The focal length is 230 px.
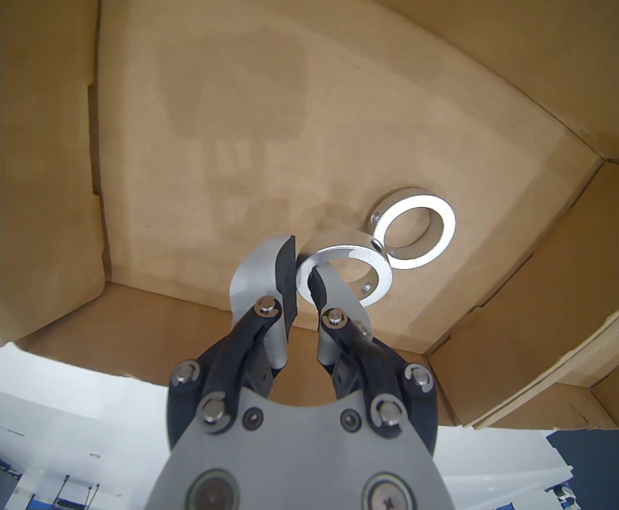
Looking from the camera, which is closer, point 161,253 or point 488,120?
point 488,120

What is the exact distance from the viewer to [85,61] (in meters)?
0.093

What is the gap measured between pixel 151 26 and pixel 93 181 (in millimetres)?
86

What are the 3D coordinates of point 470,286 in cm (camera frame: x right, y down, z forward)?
(13.4, 2.2, 17.8)

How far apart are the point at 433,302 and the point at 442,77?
153 millimetres

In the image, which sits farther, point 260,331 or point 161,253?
point 161,253

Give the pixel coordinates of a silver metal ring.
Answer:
(356, 250)

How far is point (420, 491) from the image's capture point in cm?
4.5

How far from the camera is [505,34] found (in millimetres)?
81

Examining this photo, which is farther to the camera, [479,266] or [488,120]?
[479,266]

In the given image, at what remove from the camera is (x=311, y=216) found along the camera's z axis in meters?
0.144

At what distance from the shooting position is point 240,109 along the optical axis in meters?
0.113

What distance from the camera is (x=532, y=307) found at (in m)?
0.151

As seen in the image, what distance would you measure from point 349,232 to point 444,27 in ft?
0.329

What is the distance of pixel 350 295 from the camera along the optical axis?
10.9 centimetres

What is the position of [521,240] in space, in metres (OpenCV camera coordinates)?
(0.157, -0.013, 0.157)

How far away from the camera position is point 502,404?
0.507 feet

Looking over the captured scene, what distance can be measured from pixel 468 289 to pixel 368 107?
0.157m
